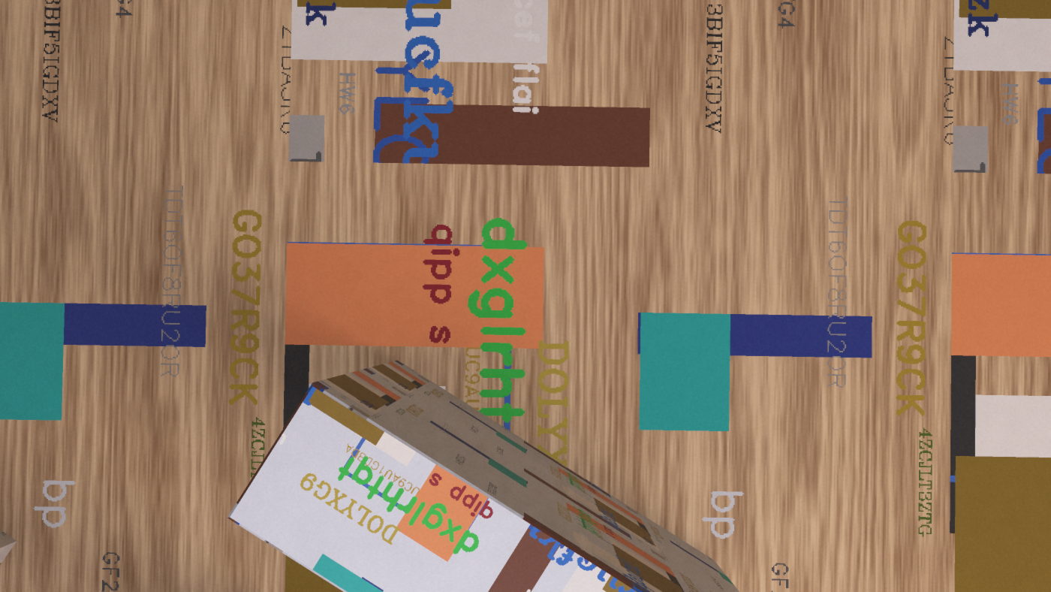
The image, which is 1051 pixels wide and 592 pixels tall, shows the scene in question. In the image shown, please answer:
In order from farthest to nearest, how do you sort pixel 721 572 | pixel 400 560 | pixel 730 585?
1. pixel 721 572
2. pixel 730 585
3. pixel 400 560

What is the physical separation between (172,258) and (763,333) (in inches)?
12.50

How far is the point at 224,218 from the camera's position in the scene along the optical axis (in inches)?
26.59

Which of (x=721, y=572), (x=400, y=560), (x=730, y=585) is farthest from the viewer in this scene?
(x=721, y=572)

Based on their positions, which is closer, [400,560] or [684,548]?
[400,560]

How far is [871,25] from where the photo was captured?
0.678m

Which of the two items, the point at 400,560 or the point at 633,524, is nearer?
the point at 400,560

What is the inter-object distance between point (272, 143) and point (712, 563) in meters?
0.319

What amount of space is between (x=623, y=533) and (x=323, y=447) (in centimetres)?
17.5

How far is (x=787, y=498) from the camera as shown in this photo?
26.45 inches

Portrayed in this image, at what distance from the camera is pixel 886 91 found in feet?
2.222

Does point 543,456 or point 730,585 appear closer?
point 730,585

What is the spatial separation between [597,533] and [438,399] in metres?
0.146

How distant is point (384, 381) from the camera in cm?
53.5

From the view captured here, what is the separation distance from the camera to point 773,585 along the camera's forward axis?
2.201 ft

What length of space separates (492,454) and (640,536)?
88 mm

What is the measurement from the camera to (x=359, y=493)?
1.314ft

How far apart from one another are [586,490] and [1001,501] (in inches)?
9.12

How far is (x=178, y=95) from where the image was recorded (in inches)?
26.65

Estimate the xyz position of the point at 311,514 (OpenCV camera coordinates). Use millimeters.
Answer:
(-68, 69, 400)

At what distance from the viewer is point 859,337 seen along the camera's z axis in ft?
2.211

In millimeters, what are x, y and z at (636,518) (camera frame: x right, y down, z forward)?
(56, 111, 634)

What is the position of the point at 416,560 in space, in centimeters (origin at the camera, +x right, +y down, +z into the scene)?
(-3.4, 8.4, 40.0)
